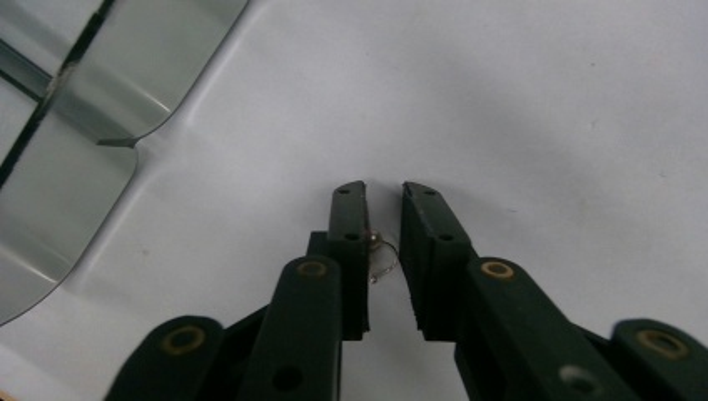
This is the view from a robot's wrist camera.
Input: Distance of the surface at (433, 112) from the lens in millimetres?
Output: Roughly 105mm
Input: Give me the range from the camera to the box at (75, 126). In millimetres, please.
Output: Roughly 105mm
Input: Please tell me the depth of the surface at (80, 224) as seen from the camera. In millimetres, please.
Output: Roughly 109mm
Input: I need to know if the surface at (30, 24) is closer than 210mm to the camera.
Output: Yes
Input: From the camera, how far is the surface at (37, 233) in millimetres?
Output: Roughly 110mm
